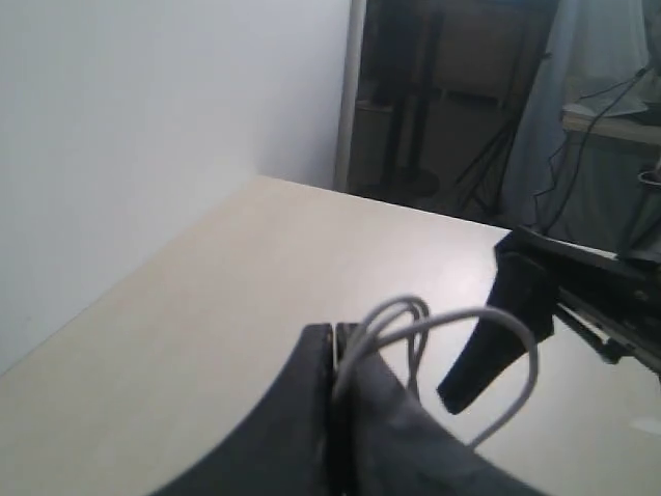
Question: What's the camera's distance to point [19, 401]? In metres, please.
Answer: 0.543m.

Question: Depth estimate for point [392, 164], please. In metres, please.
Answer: 2.570m.

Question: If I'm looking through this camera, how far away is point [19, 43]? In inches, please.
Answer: 18.1in.

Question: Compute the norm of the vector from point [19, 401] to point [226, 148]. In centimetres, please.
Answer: 50.0cm.

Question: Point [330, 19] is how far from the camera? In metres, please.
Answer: 1.167m.

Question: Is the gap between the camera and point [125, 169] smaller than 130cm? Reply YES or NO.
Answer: YES.

